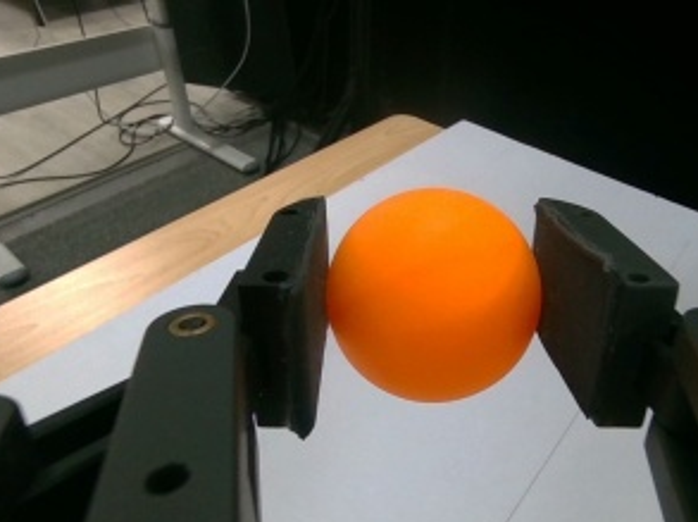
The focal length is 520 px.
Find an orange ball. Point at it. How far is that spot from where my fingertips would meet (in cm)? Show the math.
Where the fingertips would meet: pixel (420, 264), depth ≈ 10.8 cm
Orange ball: pixel (434, 284), depth ≈ 9.7 cm
Forward = object depth - fingertip depth = 9.7 - 10.8 = -1.1 cm
Right of the fingertips ≈ 0.2 cm
Down from the fingertips ≈ 0.4 cm
Total distance = sqrt(forward^2 + right^2 + down^2) = sqrt((-1.1)^2 + 0.2^2 + 0.4^2) = 1.2 cm
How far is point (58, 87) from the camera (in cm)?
156.6
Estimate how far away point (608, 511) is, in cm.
29.4
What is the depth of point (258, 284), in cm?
8.1
